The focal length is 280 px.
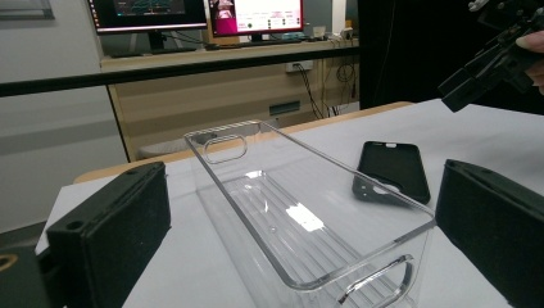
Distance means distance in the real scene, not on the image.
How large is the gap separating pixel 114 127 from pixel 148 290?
1274 millimetres

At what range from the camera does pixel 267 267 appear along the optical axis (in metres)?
0.147

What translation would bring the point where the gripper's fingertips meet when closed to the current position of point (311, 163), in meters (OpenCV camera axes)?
(0.027, 0.002, 0.150)

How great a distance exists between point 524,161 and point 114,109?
56.22 inches

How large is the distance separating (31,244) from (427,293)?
5.373ft

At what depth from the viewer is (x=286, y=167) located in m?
0.315

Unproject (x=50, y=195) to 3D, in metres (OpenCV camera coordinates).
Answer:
(-1.017, 0.192, 1.264)

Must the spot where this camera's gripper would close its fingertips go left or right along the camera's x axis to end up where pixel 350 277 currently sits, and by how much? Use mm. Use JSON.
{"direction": "right", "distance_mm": 27}

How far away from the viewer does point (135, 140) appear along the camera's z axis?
4.535 feet

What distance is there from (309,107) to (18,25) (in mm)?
1414

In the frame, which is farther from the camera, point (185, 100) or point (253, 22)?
point (253, 22)

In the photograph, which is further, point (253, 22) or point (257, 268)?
point (253, 22)

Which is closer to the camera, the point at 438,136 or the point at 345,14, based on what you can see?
the point at 438,136

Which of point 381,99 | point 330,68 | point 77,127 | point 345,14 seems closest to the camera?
point 77,127

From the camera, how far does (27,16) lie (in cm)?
102.9

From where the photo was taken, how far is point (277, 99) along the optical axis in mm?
1663

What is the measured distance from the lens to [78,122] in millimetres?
1218

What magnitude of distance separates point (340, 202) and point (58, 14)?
135.5 cm

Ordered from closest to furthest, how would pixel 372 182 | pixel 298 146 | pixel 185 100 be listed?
pixel 372 182, pixel 298 146, pixel 185 100

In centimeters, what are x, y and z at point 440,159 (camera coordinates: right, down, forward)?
(23.5, 0.8, 38.8)

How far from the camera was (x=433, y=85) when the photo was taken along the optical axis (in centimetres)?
135.8

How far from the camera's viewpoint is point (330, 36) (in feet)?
6.040

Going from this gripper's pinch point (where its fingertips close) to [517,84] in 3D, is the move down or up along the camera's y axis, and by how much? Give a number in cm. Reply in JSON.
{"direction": "up", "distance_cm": 8.4}

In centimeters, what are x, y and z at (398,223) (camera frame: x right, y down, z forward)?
(8.2, 4.6, 18.1)

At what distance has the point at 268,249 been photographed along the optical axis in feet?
0.435

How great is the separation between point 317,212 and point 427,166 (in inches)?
7.66

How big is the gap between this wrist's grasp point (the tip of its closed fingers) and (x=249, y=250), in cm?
7.9
